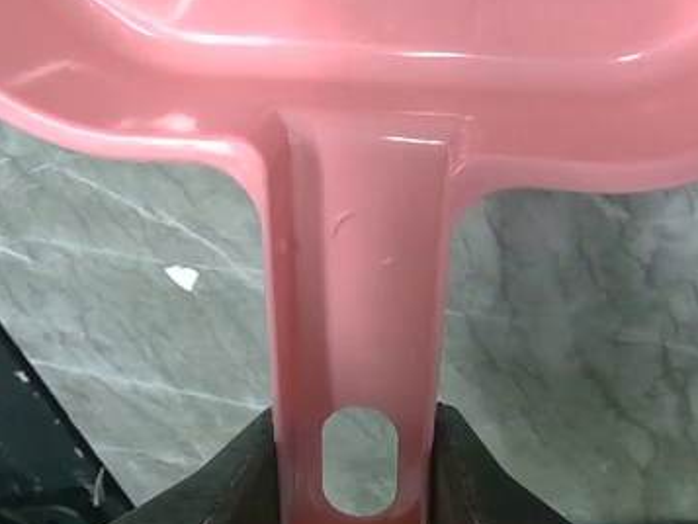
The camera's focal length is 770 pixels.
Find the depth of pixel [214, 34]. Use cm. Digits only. 12.5
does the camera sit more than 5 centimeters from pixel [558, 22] Yes
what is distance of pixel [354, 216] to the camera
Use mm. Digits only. 108
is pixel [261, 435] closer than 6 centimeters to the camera No
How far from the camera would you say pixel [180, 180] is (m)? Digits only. 0.205
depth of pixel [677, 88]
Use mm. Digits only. 108
